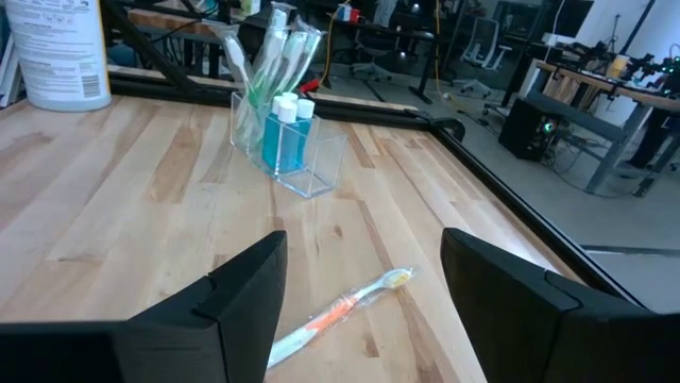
- Quick sanity check: is the holder near (295, 150) closer than 80 centimetres to the end effector tips?
- yes
